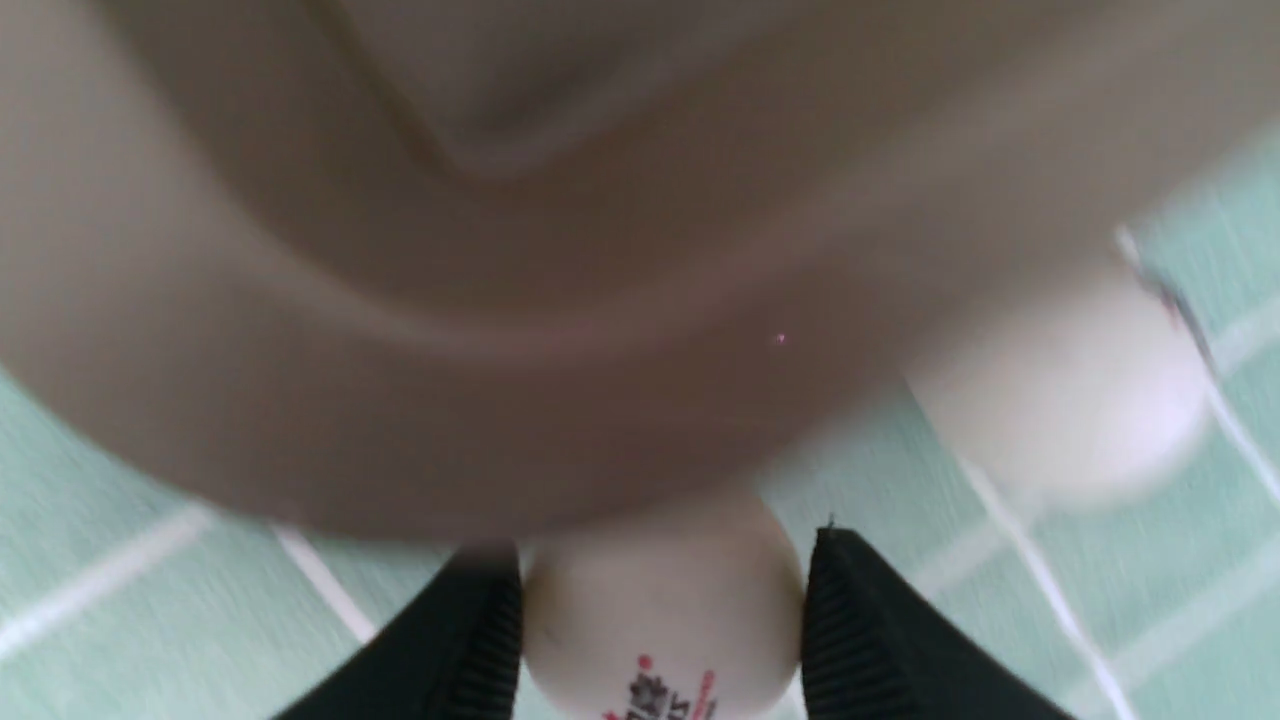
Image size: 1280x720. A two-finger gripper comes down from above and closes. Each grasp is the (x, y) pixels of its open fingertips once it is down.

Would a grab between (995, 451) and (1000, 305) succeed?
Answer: No

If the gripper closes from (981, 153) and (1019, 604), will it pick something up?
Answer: Yes

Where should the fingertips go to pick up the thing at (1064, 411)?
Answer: [[991, 552], [1004, 204]]

